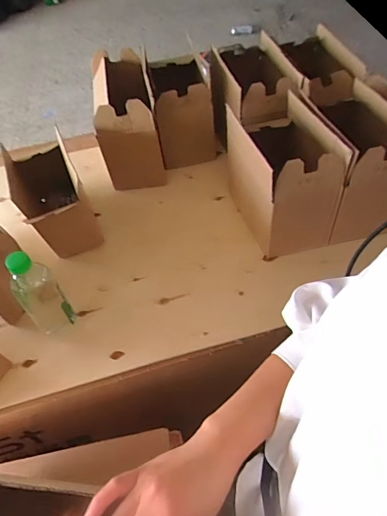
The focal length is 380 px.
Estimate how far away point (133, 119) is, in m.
0.863
